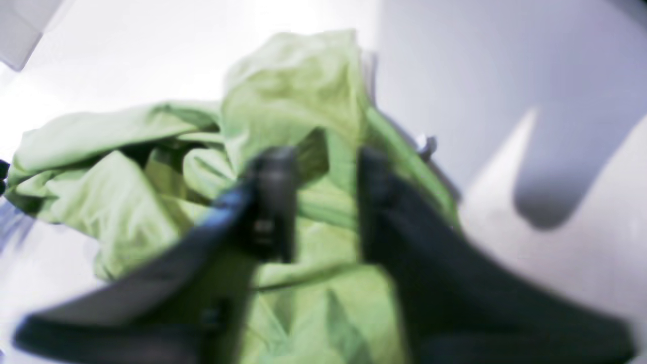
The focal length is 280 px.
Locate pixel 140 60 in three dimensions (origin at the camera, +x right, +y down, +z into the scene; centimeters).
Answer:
(-25.7, -17.0, 38.4)

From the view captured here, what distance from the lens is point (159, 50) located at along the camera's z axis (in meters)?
0.379

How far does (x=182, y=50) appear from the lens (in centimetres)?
36.2

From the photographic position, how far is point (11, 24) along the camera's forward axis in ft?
1.610

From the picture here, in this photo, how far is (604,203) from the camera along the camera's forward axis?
0.169 m

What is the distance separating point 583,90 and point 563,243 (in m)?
0.116

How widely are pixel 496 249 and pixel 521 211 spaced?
3.1cm

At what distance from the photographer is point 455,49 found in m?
0.240

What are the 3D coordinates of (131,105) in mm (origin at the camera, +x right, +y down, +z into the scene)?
(-245, -97, 350)

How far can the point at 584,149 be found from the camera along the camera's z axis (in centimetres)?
18.3

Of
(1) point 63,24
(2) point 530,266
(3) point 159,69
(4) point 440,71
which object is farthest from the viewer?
(1) point 63,24

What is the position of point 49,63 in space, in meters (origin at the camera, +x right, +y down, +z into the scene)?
(-0.471, -0.204, 0.466)

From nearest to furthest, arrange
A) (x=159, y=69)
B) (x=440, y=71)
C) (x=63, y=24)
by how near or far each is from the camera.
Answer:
1. (x=440, y=71)
2. (x=159, y=69)
3. (x=63, y=24)

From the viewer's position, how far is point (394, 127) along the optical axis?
0.230m

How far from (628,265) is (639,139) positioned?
0.276ft

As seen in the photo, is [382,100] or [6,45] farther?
[6,45]

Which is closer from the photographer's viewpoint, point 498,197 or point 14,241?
point 498,197

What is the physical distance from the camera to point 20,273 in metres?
0.295

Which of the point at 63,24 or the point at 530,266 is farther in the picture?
the point at 63,24

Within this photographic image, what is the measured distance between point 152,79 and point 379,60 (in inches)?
11.51

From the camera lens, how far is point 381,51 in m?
0.264

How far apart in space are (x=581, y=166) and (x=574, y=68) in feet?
0.265

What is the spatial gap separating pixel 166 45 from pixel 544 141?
0.446m
